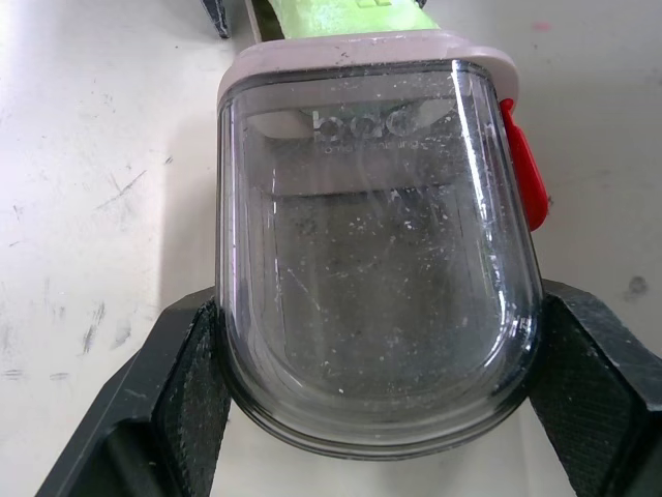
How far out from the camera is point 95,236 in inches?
4.58

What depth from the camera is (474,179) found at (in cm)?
8.3

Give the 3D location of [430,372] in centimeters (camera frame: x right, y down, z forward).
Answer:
(1.8, 2.2, 7.3)

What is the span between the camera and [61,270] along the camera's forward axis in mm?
113

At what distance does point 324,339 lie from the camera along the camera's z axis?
0.247 ft

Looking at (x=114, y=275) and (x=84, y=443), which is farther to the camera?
(x=114, y=275)

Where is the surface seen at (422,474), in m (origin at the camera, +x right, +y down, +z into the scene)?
(0.019, 0.048, 0.085)

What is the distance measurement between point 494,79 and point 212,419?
9.5cm

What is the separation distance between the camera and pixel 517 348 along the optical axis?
2.92 inches

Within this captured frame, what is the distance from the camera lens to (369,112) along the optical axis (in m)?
0.09

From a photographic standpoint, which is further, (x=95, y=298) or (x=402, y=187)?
(x=95, y=298)

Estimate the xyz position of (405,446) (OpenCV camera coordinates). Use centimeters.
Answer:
(1.3, 3.5, 7.1)

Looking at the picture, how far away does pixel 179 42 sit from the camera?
143 mm

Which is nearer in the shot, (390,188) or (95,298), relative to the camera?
(390,188)

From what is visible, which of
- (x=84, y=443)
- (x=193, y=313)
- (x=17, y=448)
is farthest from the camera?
(x=17, y=448)

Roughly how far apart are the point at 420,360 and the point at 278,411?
27 millimetres

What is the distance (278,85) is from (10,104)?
0.12 meters

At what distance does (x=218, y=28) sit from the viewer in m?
0.14

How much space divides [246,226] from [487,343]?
0.168 ft

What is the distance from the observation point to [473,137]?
85mm

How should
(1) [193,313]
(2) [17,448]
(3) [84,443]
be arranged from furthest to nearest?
(2) [17,448] → (1) [193,313] → (3) [84,443]

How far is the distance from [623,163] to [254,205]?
10.2cm
